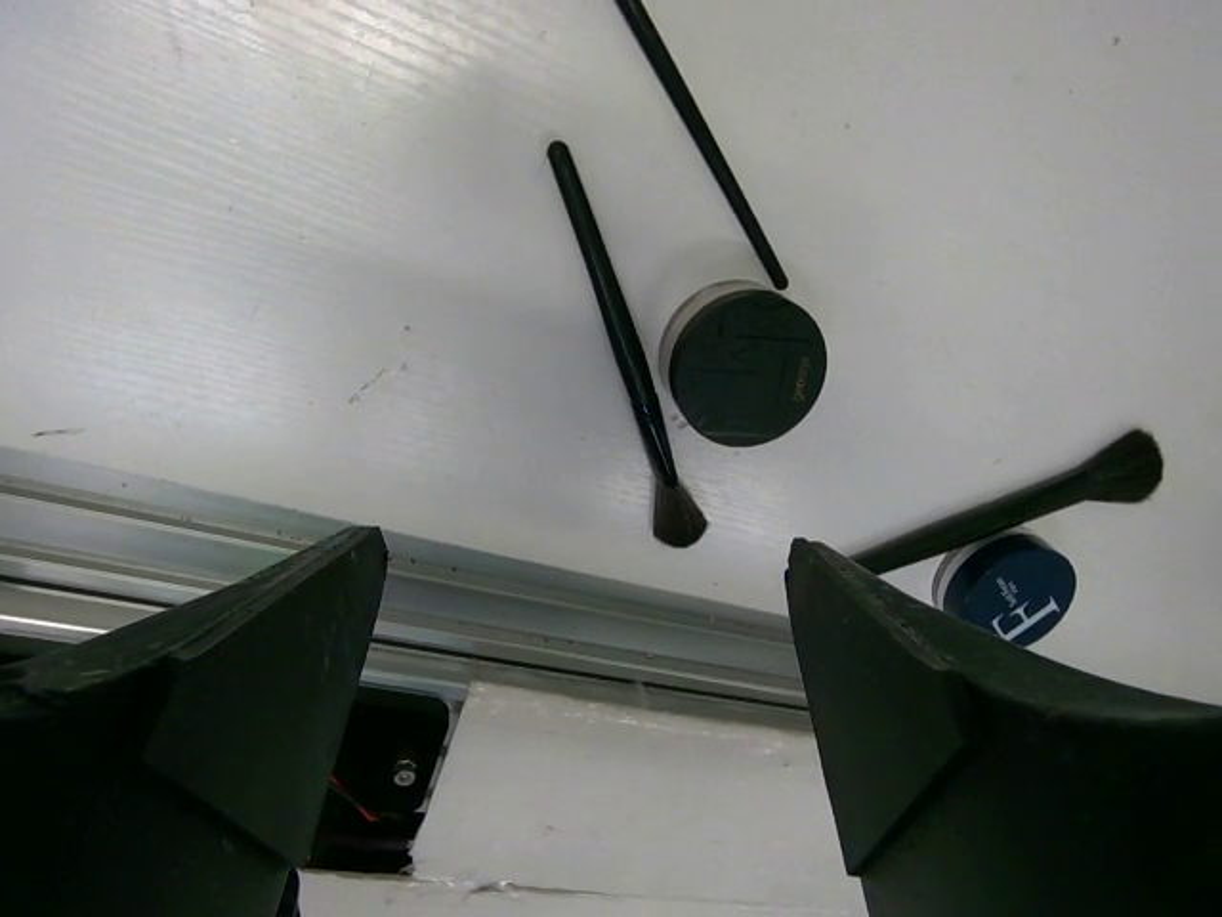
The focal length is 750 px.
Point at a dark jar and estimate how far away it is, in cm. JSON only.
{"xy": [745, 363], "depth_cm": 28.7}
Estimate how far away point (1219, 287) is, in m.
0.341
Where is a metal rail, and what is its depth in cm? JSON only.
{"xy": [535, 593], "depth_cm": 36.8}
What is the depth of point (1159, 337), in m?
0.347
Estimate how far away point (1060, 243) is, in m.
0.318
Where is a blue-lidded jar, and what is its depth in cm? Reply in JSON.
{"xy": [1007, 583], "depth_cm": 36.4}
